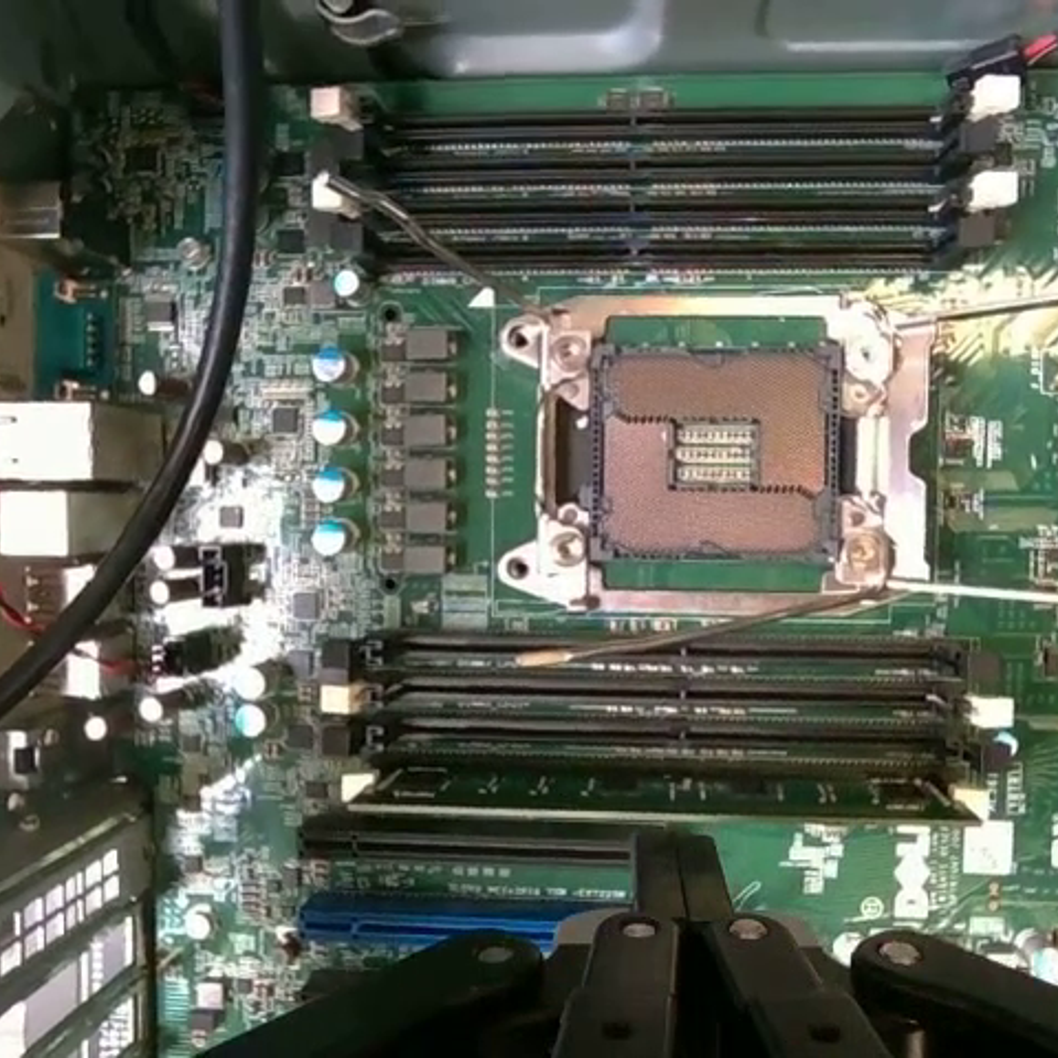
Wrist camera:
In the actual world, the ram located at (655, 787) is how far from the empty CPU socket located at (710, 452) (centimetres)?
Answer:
8 cm
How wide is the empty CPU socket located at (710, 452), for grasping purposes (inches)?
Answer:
2 in
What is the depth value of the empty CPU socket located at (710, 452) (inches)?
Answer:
8 in
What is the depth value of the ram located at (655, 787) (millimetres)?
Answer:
199 mm
